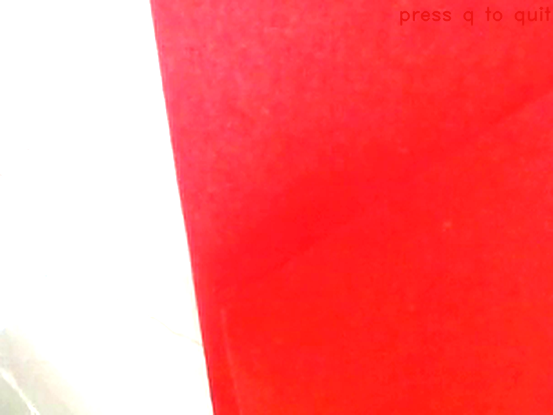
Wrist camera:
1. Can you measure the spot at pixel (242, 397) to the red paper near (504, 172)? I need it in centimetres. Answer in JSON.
{"result_cm": 4.5}
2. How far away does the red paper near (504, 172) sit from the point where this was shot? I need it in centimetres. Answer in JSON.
{"result_cm": 4.7}
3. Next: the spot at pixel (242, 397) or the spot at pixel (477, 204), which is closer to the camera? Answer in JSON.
{"result": "spot at pixel (477, 204)"}
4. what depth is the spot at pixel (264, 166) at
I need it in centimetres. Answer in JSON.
{"result_cm": 6.2}
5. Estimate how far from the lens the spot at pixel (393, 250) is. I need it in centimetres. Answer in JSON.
{"result_cm": 5.6}
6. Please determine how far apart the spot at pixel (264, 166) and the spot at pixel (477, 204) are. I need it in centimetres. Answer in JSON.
{"result_cm": 1.9}
